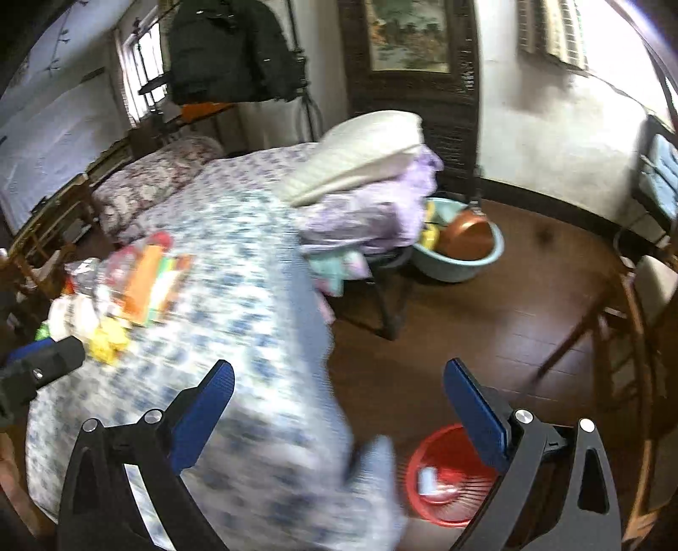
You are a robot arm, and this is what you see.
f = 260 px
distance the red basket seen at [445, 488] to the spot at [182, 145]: 1944 mm
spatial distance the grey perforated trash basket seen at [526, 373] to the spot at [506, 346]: Not in view
